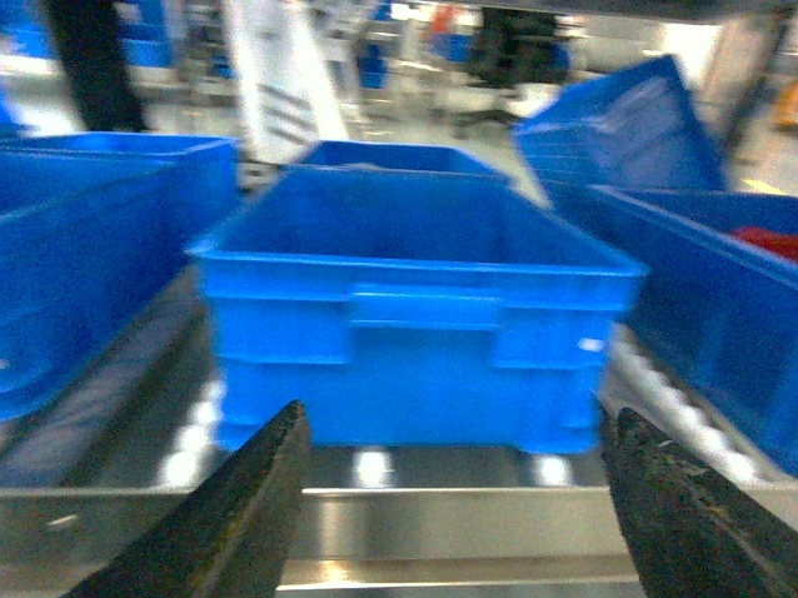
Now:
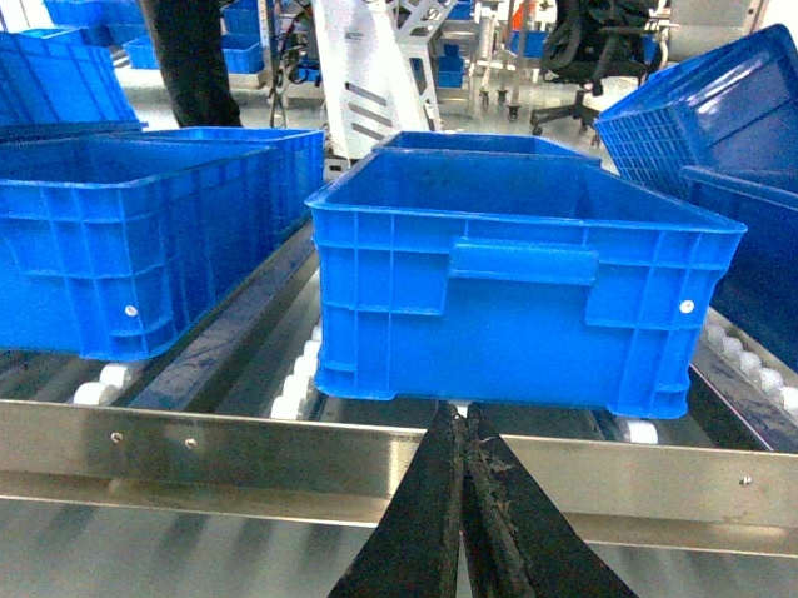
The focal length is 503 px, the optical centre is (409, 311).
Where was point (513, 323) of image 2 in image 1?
[421, 368]
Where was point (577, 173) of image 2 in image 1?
[491, 193]
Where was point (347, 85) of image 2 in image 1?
[263, 88]
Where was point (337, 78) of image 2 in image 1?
[253, 79]
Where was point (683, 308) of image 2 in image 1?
[587, 347]
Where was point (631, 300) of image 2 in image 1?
[536, 342]
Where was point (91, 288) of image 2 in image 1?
out of view
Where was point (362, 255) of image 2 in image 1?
[256, 305]
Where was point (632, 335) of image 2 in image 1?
[537, 375]
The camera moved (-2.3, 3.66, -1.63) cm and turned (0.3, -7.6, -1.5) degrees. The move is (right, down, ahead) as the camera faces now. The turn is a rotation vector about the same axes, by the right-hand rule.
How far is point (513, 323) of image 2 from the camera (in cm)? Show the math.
In image 1: (421, 368)
Lens distortion: small
Without the rotation = (421, 368) rotated by (-0.3, 7.6, 1.5) degrees = (487, 373)
Disparity in y = 373 - 323 = 50 px
Pixels from centre = 373 - 311 = 62 px
Depth = (focal length · move down - pixels from centre · move ahead) / disparity = (503 · 3.66 - 62 · (-1.63)) / 50 = (1840.98 - (-101.06)) / 50 = 1942.04 / 50 = 38.8 cm
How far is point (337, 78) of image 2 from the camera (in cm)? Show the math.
In image 1: (253, 79)
Lens distortion: small
Without the rotation = (253, 79) rotated by (-0.3, 7.6, 1.5) degrees = (330, 86)
Disparity in y = 86 - 78 = 8 px, too small to triangulate
Depth by eye ≈ 174.4 cm
